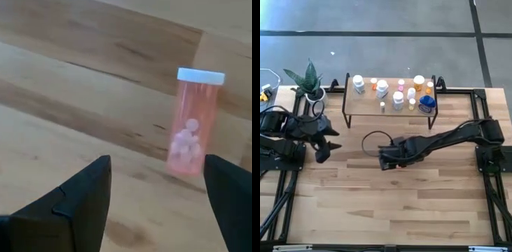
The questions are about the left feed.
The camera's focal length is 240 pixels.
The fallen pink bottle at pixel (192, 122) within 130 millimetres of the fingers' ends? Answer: yes
